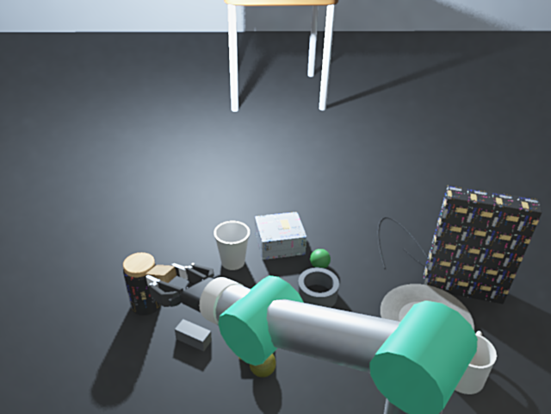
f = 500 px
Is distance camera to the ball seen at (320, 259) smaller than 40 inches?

No.

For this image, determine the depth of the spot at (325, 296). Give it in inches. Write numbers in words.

Forty-seven inches.

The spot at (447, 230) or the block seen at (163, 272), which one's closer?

The block seen at (163, 272).

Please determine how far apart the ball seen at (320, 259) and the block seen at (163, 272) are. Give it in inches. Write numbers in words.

Twenty inches.

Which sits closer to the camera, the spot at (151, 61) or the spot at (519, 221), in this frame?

The spot at (519, 221).

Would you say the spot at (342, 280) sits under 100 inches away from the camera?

Yes.

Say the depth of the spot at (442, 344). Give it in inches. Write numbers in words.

Twenty-two inches.

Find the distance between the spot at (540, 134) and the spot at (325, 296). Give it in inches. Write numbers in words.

Fifty-three inches.

